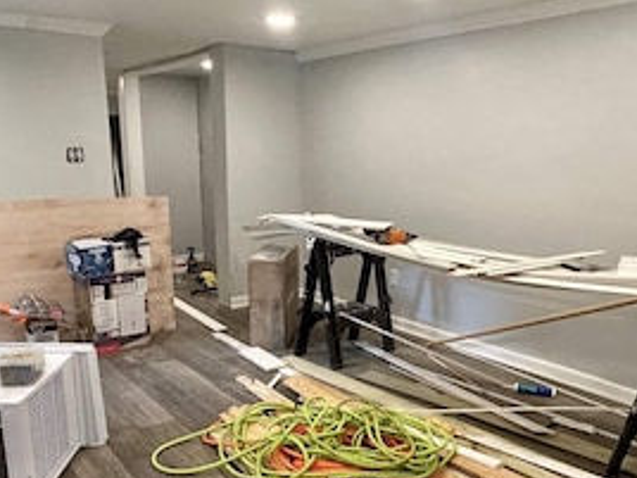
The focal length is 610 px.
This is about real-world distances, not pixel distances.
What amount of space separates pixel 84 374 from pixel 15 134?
7.43 ft

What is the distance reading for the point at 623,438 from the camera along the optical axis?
2413mm

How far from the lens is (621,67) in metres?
3.29

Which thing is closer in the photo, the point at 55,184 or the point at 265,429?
the point at 265,429

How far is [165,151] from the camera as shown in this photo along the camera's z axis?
6.82 m

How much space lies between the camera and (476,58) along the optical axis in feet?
13.2

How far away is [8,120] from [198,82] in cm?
287

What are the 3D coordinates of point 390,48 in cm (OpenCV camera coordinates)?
(54, -135, 460)

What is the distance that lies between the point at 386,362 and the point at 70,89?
2.95 metres

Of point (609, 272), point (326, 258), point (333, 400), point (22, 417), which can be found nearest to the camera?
point (22, 417)

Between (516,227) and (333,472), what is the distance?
82.3 inches

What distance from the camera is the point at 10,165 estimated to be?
14.2 feet

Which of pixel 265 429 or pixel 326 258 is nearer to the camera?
pixel 265 429

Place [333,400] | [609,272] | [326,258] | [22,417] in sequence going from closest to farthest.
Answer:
[22,417]
[609,272]
[333,400]
[326,258]

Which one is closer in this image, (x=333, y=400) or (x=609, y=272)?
(x=609, y=272)

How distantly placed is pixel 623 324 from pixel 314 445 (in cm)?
188

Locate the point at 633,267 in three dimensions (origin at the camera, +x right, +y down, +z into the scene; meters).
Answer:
(1.39, 0.14, 2.64)

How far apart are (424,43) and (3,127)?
2.93m

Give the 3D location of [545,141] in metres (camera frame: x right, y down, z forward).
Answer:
(1.36, -0.55, 3.66)

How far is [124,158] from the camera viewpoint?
22.1ft

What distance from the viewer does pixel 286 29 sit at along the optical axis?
4.44 meters

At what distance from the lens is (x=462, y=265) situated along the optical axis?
9.77 feet

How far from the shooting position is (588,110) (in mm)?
3443
